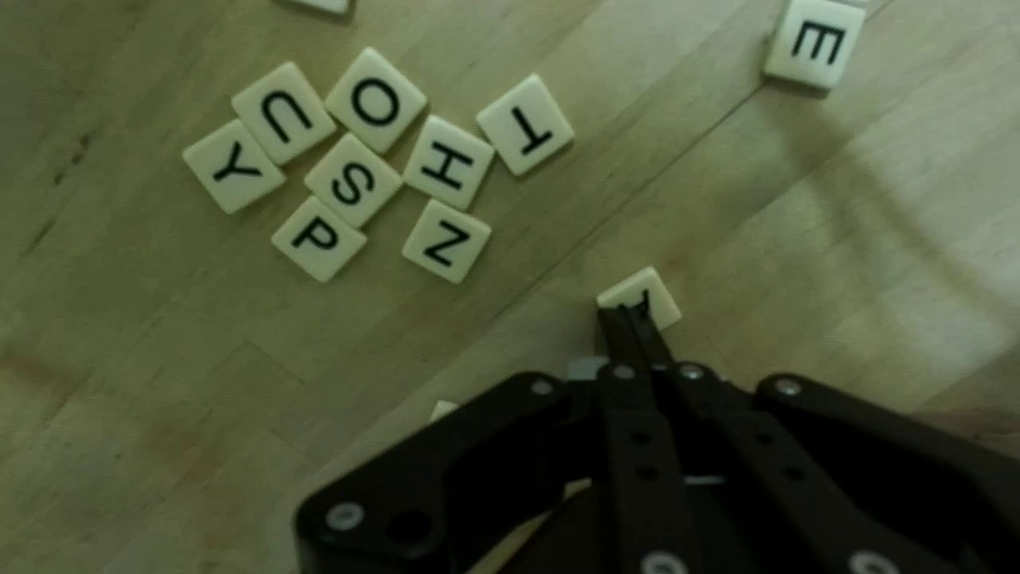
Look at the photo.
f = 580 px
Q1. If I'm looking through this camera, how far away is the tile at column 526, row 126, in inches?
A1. Approximately 5.8 in.

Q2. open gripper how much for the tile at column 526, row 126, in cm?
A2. I'd estimate 1.8 cm.

